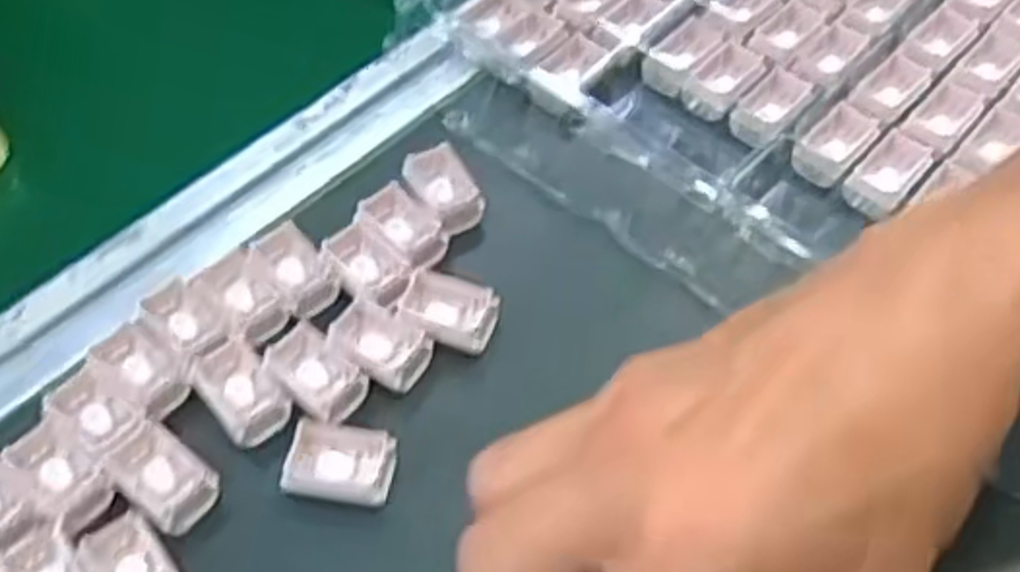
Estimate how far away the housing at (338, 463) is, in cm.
37.0
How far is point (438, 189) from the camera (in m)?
0.433
